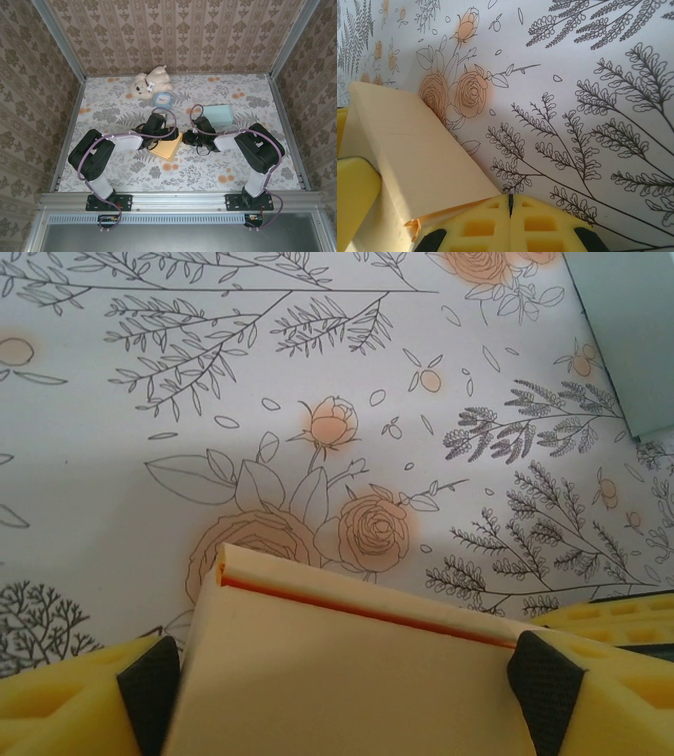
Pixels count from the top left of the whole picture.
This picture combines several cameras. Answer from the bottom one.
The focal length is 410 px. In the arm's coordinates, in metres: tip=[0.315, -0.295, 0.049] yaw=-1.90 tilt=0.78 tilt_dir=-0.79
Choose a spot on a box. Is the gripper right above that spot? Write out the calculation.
Box: pixel (348, 652)
Spot straight below the gripper: (348, 655)
Offset right in the image ≈ -0.005 m
Offset up in the image ≈ 0.002 m
Image right, in the arm's axes = (cos(yaw), sin(yaw)) = (cos(-1.90), sin(-1.90)) = (-0.323, -0.946)
Image up, in the arm's axes = (-sin(yaw), cos(yaw)) = (0.946, -0.323)
Move = offset right × image right + offset up × image up = -0.005 × (-0.323, -0.946) + 0.002 × (0.946, -0.323) = (0.004, 0.004) m
New position = tip + move = (0.315, -0.295) + (0.004, 0.004) = (0.319, -0.291) m
Distance to move = √(0.004² + 0.004²) = 0.006 m
Lined up (within 0.02 m)? 0.006 < 0.02, so yes
